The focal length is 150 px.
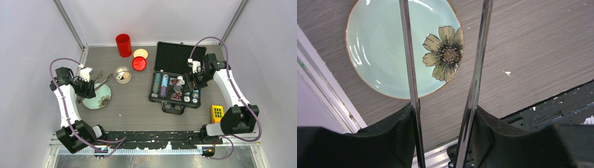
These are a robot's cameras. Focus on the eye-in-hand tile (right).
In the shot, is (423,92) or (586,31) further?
(586,31)

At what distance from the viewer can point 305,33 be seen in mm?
256

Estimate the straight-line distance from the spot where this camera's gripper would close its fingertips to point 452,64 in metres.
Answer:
0.147

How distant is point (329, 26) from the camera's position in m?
0.256

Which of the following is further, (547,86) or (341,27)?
(547,86)

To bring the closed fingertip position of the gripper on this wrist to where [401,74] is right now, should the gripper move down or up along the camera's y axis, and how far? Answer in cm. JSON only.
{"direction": "up", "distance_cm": 3.7}

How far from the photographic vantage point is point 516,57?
0.315 meters

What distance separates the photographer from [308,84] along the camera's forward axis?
0.313 m

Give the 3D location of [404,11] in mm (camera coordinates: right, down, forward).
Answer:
(-69, -124, 254)

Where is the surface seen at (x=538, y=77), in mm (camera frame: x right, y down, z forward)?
(207, -18, 334)

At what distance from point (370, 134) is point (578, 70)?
0.440m

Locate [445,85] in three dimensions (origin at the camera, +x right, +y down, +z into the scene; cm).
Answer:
(0.1, 0.1, 31.4)

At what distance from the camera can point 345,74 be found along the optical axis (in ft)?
0.929

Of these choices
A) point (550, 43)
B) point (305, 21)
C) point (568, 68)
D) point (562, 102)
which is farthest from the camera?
point (562, 102)

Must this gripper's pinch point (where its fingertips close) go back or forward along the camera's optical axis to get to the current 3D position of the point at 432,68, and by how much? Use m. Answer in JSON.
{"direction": "forward", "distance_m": 0.140}

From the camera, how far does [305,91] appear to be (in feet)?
1.017

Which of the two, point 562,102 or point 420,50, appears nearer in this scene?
point 420,50

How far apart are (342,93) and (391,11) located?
0.184 meters

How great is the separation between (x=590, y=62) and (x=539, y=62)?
12.6 centimetres

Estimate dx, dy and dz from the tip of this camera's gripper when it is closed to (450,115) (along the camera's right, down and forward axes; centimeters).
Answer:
(1.3, 5.0, 18.8)

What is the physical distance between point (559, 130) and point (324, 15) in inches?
13.36

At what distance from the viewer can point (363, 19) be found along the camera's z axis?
0.245m

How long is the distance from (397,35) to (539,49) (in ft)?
0.936

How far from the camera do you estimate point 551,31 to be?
0.306 metres

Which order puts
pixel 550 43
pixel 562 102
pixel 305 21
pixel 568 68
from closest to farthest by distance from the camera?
pixel 305 21, pixel 550 43, pixel 568 68, pixel 562 102

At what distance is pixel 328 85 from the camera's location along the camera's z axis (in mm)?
295

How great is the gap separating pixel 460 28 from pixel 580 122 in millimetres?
397
